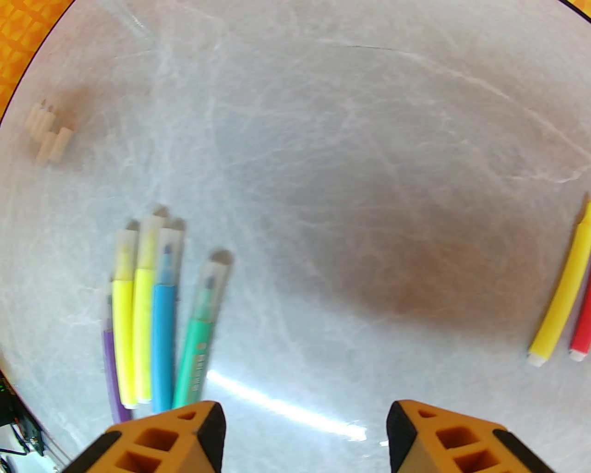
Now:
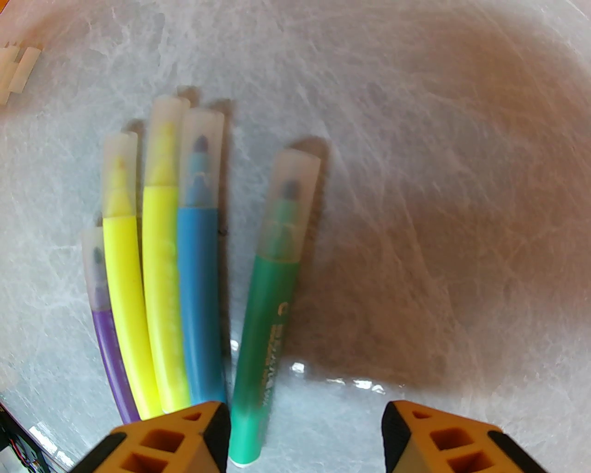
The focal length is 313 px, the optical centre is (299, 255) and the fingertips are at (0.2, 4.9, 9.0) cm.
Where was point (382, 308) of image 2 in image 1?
[259, 355]
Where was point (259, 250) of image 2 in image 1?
[192, 314]
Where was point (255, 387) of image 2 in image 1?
[187, 388]
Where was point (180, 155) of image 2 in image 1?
[156, 253]
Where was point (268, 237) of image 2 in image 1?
[197, 308]
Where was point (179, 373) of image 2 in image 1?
[148, 375]
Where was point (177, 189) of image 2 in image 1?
[154, 272]
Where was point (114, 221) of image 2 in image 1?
[119, 282]
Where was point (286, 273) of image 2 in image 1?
[205, 328]
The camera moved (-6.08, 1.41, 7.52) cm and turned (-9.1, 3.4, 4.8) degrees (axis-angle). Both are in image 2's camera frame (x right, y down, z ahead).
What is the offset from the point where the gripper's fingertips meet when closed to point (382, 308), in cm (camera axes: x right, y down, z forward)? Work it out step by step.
Match in image 1: (259, 355)
Lens distortion: small
Corrected for the turn = (259, 355) rotated by (9.1, -3.4, -4.8) degrees = (248, 307)
Disparity in x = 248 - 382 = -134 px
Pixels from centre = 248 - 299 = -51 px
Depth = (focal length × move right - pixels from centre × move ahead) / disparity = (313 × (-6.08) - (-51) × 7.52) / (-134) = (-1903.04 - (-383.52)) / (-134) = -1519.52 / (-134) = 11.3 cm
Right of the camera = (x - centre x) × depth / focal length = (382 - 299) × 11.3 / 313 = 3.0 cm
Down from the camera = (y - centre y) × depth / focal length = (308 - 255) × 11.3 / 313 = 1.9 cm
Offset = (right, down, depth) - fingertips = (3.0, 1.9, 11.3) - (0.2, 4.9, 9.0) = (2.8, -3.0, 2.3) cm
Between the fingers? no
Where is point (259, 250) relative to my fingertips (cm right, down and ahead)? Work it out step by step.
Match in image 1: (192, 314)
Lens distortion: too large to triangulate
Depth by eye ≈ 10.5 cm
Right of the camera = (x - centre x) × depth / focal length = (259 - 299) × 10.5 / 313 = -1.3 cm
Down from the camera = (y - centre y) × depth / focal length = (250 - 255) × 10.5 / 313 = -0.2 cm
Offset = (right, down, depth) - fingertips = (-1.3, -0.2, 10.5) - (0.2, 4.9, 9.0) = (-1.5, -5.1, 1.5) cm
Between the fingers? no
